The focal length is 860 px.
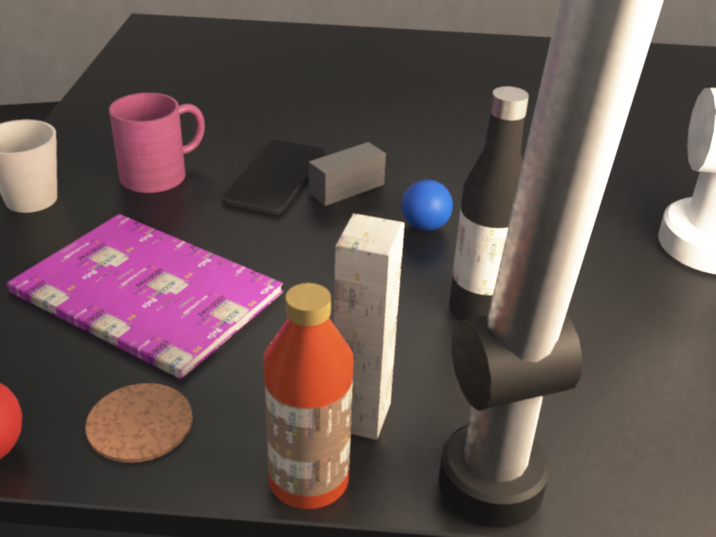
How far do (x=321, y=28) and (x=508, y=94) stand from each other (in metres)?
0.809

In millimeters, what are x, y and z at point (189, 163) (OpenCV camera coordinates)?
(-212, -131, 1076)

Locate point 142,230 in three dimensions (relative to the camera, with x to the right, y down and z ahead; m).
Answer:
(-0.234, -0.042, 0.933)

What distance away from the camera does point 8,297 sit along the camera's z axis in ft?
2.785

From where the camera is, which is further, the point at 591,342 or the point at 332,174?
the point at 332,174

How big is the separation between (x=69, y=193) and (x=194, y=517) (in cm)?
50.3

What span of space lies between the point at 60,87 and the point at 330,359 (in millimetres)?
3027

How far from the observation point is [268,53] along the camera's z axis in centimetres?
137.1

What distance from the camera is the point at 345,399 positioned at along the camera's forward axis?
0.607m

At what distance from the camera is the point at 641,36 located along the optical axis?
417mm

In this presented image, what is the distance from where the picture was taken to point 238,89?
1.258 metres

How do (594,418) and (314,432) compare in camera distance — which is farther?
(594,418)

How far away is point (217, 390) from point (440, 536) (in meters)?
0.236

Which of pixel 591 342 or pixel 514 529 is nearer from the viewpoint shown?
pixel 514 529

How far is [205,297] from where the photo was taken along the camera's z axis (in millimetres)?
842

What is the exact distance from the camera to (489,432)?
2.006 ft

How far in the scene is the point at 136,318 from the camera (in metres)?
0.813
